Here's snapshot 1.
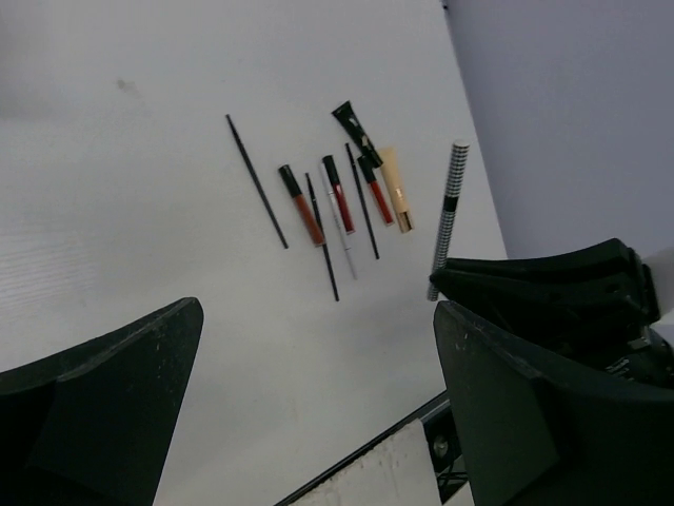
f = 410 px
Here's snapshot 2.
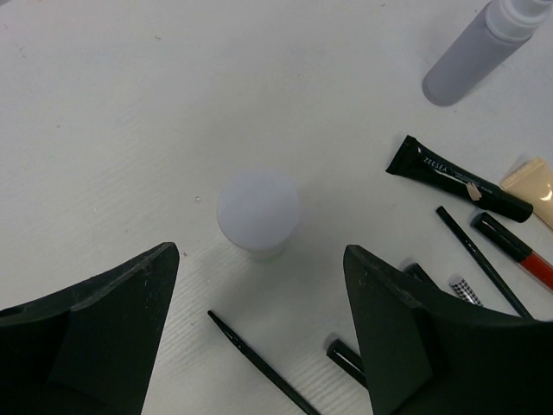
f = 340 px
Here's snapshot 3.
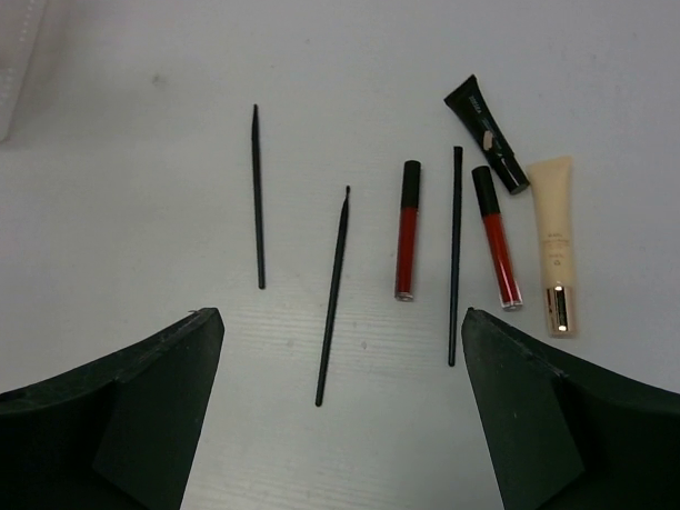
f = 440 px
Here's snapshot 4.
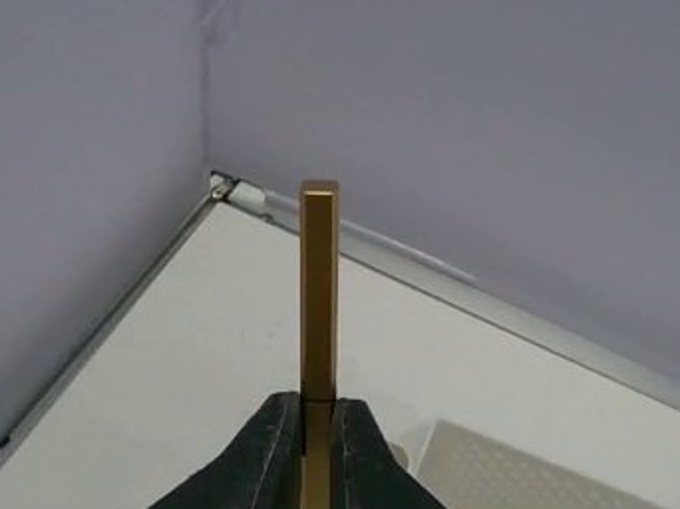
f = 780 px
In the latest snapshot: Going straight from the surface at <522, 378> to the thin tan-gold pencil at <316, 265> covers 40 cm.
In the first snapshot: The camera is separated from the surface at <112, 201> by 36 cm.
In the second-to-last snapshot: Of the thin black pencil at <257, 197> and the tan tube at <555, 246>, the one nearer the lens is the tan tube.
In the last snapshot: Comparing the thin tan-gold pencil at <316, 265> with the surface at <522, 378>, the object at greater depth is the surface at <522, 378>.
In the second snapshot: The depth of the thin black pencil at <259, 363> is 21 cm.
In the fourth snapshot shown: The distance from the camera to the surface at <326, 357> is 14 cm.
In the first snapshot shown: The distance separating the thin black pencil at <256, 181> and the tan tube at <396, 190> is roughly 22 cm.
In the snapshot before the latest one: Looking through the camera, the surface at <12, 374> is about 33 cm away.
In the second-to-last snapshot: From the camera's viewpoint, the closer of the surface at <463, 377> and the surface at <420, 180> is the surface at <463, 377>.
